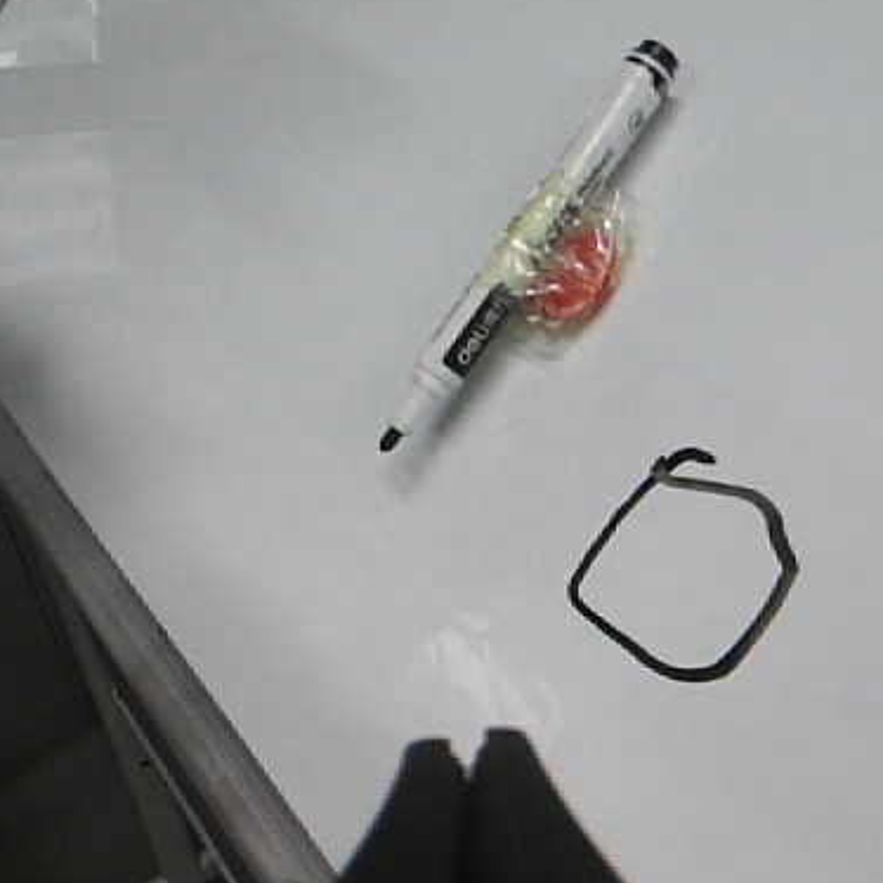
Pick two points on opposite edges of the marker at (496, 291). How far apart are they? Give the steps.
Actual span ≈ 14.5 cm
Endpoints: (386, 450), (667, 47)
Span in pixels = √((667 − 386)² + (450 − 47)²) = 491 px
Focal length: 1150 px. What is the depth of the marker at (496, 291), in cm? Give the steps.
Depth = focal length × actual span / span in pixels = 1150 × 14.5 / 491 = 34.0 cm
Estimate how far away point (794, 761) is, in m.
0.27
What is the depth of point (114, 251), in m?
0.49
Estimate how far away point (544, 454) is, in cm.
33.7
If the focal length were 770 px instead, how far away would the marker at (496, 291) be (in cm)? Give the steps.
Depth = focal length × actual span / span in pixels = 770 × 14.5 / 491 = 22.7 cm
